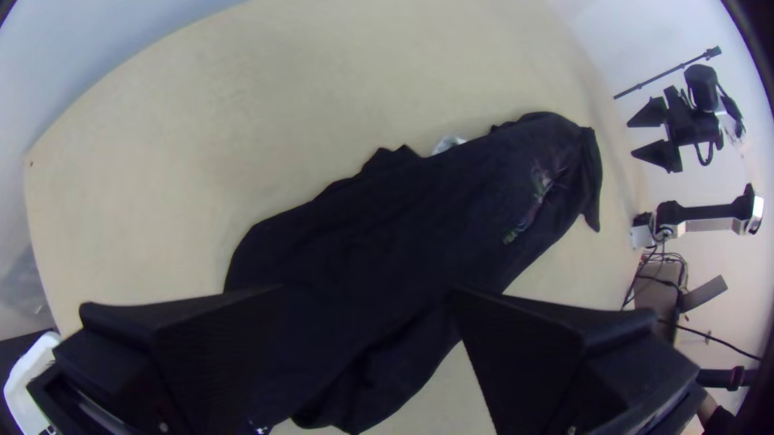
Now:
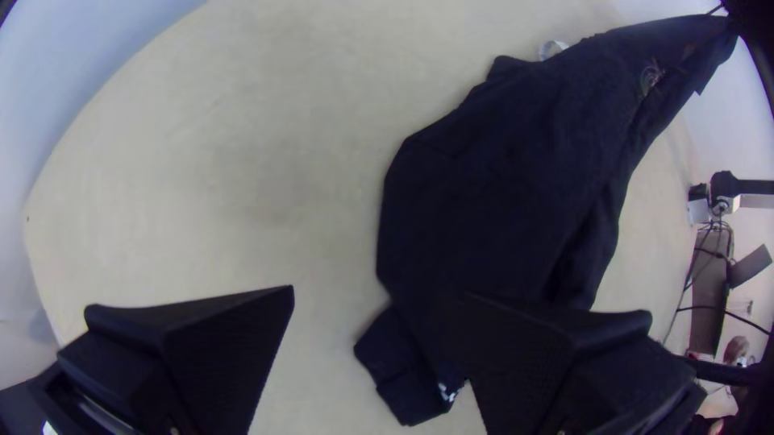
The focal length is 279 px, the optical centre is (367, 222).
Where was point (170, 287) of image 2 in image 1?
[174, 234]
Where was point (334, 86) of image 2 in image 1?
[326, 98]
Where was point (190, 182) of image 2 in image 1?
[205, 152]
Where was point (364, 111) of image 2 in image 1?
[345, 119]
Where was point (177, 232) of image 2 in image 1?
[188, 189]
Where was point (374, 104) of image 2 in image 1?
[353, 115]
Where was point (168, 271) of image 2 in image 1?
[175, 220]
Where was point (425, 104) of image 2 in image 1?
[391, 120]
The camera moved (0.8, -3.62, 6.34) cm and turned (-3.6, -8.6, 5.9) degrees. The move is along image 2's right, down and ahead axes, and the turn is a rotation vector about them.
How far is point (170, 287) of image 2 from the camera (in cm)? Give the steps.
Match in image 1: (174, 234)
Lens distortion: too large to triangulate
Depth by eye: about 16.5 cm
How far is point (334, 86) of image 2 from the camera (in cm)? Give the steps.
Match in image 1: (326, 98)
Lens distortion: too large to triangulate
Depth by eye: about 19.3 cm
